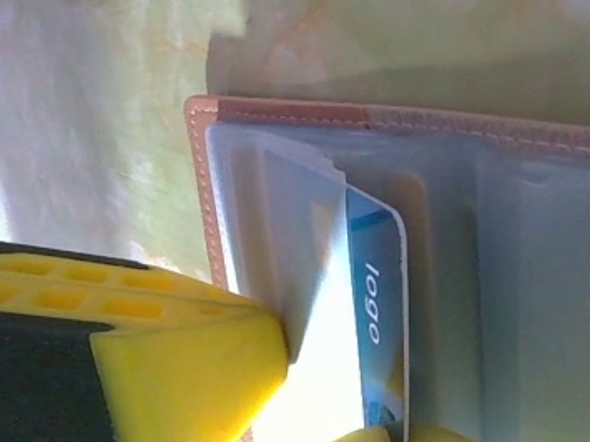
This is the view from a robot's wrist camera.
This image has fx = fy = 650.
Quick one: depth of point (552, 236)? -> roughly 0.084 m
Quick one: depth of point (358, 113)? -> roughly 0.113 m
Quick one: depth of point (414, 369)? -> roughly 0.104 m
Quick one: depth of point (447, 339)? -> roughly 0.100 m
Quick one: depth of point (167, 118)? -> roughly 0.172 m
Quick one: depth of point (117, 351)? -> roughly 0.106 m
